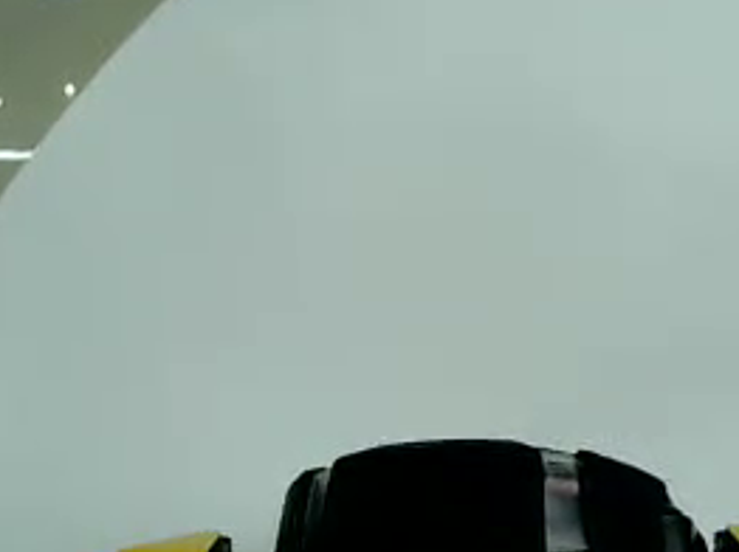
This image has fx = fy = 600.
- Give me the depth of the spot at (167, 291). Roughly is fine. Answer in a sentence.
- It's roughly 23 cm from the lens.
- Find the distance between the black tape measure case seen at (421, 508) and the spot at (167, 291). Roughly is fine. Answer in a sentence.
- I get 17 cm.
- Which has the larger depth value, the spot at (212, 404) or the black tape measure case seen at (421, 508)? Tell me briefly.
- The spot at (212, 404), by depth.
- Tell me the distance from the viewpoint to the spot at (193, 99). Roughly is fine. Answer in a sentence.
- The spot at (193, 99) sits about 31 cm away.
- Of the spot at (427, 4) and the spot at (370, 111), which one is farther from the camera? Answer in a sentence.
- The spot at (427, 4) is deeper.
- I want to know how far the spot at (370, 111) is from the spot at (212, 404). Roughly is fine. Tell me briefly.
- Roughly 16 cm in a straight line.
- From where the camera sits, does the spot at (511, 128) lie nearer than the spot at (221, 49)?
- Yes.
